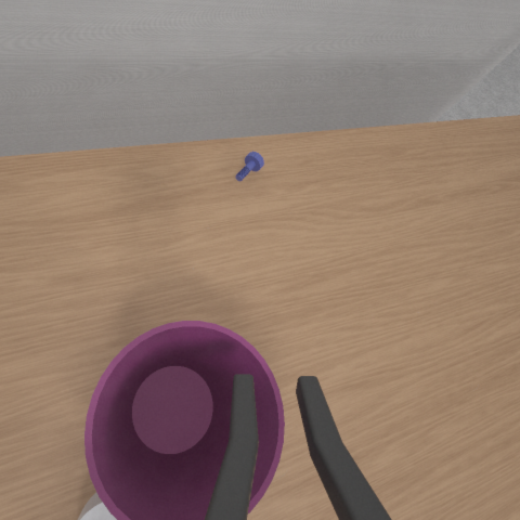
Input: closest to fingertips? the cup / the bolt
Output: The cup
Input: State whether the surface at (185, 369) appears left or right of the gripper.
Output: Left
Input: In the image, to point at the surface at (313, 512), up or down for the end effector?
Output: Down
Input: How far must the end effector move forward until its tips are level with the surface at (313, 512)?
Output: Approximately 2.6 centimetres
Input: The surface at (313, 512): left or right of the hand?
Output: Right
